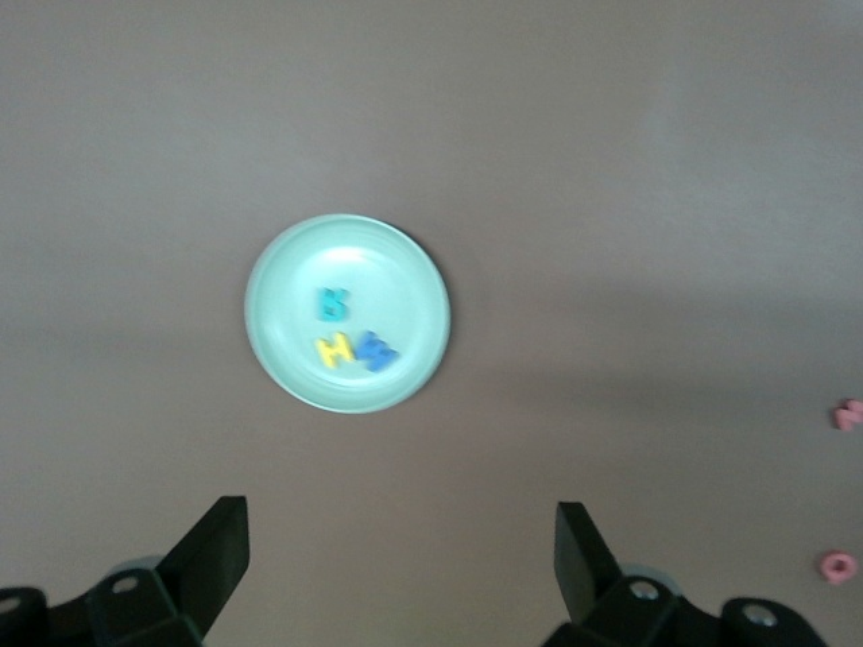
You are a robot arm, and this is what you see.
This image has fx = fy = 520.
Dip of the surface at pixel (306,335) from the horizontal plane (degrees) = 1°
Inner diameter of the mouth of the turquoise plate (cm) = 19 cm
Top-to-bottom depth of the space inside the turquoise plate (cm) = 2 cm
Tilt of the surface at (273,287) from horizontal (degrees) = 28°
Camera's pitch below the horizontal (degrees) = 80°
